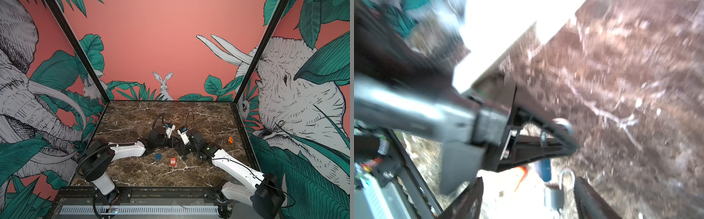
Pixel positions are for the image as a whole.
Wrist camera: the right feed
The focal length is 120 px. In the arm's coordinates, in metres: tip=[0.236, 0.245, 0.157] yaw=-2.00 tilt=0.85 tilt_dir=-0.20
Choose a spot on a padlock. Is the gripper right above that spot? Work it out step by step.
Padlock: at (554, 197)
Going straight down, the gripper lands at: (545, 170)
Error right in the image ~ 0.013 m
Error up in the image ~ -0.036 m
Image right, in the arm's axes = (cos(yaw), sin(yaw)) = (cos(-2.00), sin(-2.00)) = (-0.416, -0.909)
Image up, in the arm's axes = (-sin(yaw), cos(yaw)) = (0.909, -0.416)
Move = error right * image right + error up * image up = 0.013 * (-0.416, -0.909) + (-0.036) * (0.909, -0.416) = (-0.038, 0.003) m
Goal = tip + move = (0.236, 0.245) + (-0.038, 0.003) = (0.198, 0.248) m
Length of the move = sqrt((-0.038)**2 + 0.003**2) = 0.038 m
Lined up (within 0.02 m)? 0.038 >= 0.02, so no
